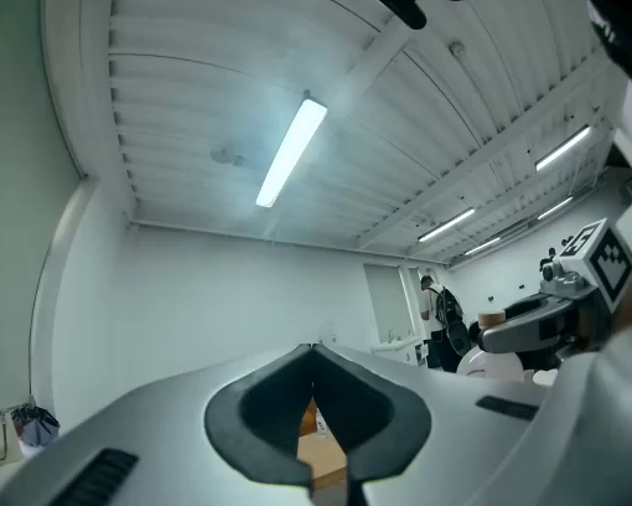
Q1. From where this photo was taken, how far away is the point at (x=455, y=266)? Answer in cm.
A1. 556 cm

Q2. From where this photo was taken, how far away is the point at (x=346, y=330)? Answer in cm.
A2. 307 cm

Q3. From where this photo was taken, how far away is the point at (x=314, y=328)? Answer in cm.
A3. 280 cm

Q4. From where this photo was taken, how far away is the point at (x=382, y=287)? Answer in cm.
A4. 408 cm

Q5. From where this photo was taken, how far away is the point at (x=299, y=299)? Answer in cm.
A5. 289 cm

Q6. From where this photo was taken, how far away is the point at (x=195, y=118)? Answer in cm.
A6. 123 cm

Q7. camera to the point at (x=359, y=174) distance pls
Answer in cm.
A7. 220 cm

Q8. What's the distance between the point at (x=195, y=118) and the point at (x=314, y=328)? Answer in cm.
A8. 299 cm

